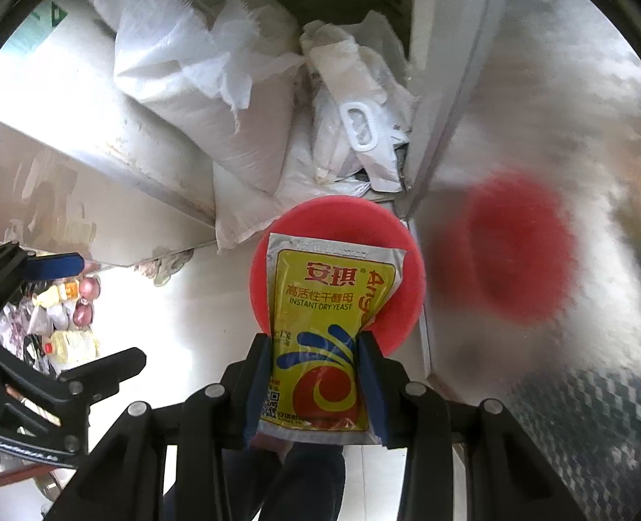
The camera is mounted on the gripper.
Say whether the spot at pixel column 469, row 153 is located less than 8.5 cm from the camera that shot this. no
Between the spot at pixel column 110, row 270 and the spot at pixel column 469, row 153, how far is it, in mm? The 3D distance between the spot at pixel column 469, row 153 and the spot at pixel column 110, row 270 comes to 869 mm.
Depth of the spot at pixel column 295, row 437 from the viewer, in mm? The spot at pixel column 295, row 437 is at a depth of 83 mm.
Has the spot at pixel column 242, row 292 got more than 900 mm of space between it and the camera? no
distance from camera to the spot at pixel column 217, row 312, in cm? The spot at pixel column 217, row 312 sits 56.3 cm from the camera.
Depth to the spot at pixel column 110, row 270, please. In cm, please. From the viewpoint of this photo, the spot at pixel column 110, row 270 is 61.2 cm away.
